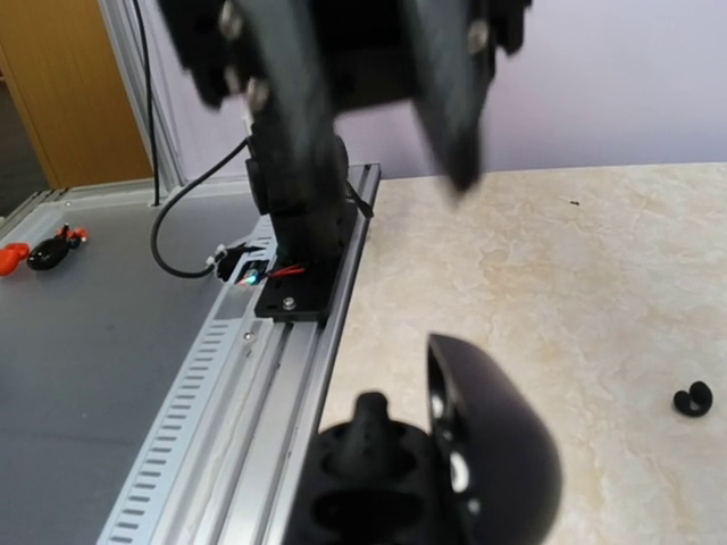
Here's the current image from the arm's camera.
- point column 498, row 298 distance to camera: 496mm.
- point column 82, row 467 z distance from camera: 404mm.
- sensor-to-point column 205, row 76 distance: 160mm.
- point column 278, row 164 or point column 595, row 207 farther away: Point column 595, row 207.
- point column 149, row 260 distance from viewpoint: 643mm.
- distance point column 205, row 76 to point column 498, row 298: 383mm.
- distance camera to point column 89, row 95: 1334mm.
